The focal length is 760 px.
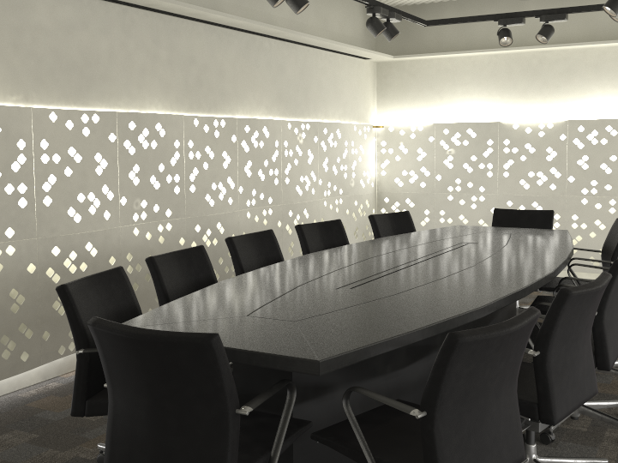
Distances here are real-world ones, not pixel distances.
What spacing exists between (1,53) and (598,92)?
16.0 ft

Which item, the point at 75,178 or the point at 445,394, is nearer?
the point at 445,394

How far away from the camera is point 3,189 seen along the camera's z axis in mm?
3625

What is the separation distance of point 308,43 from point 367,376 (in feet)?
12.9

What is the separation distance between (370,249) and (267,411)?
1.74m

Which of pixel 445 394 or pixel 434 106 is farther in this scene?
pixel 434 106

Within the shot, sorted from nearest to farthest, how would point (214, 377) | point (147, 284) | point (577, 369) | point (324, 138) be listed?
point (214, 377), point (577, 369), point (147, 284), point (324, 138)

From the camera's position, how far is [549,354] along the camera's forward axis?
2434 mm

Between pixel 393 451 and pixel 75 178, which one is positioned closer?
pixel 393 451

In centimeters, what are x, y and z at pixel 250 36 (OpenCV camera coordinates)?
(-42, -142, 549)

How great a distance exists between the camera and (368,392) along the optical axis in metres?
2.00

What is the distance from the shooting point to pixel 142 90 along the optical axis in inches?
178

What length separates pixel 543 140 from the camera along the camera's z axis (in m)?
6.62

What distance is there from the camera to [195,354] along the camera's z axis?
6.11 ft

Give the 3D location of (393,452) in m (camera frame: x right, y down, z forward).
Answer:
(0.23, 0.59, 2.06)

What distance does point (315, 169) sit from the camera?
20.7 feet

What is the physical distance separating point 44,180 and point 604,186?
4.63m

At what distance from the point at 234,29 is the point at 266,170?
1046 mm

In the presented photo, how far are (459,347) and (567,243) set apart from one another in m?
2.64

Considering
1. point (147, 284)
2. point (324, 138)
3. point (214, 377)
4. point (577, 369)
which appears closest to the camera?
point (214, 377)

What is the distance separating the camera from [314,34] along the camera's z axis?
632cm

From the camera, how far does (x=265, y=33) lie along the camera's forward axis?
5.48 meters

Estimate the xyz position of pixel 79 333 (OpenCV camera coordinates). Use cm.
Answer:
(-76, 34, 252)
